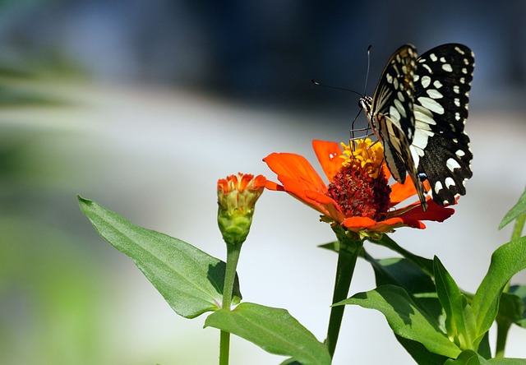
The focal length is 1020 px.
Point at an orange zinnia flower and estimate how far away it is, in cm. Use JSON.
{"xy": [352, 189], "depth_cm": 30.0}
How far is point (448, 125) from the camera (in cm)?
30.2
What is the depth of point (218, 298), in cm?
27.6
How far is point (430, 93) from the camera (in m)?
0.304
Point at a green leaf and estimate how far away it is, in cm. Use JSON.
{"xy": [165, 262], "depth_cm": 27.4}
